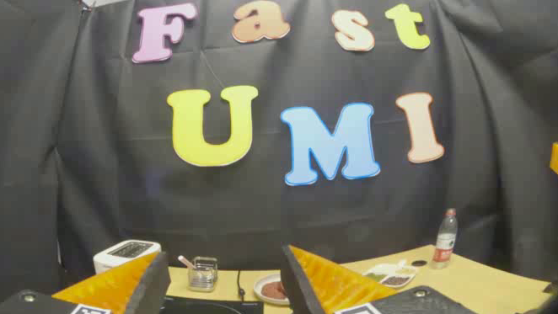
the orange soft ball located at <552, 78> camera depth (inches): orange soft ball not found
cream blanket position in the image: can't see any cream blanket
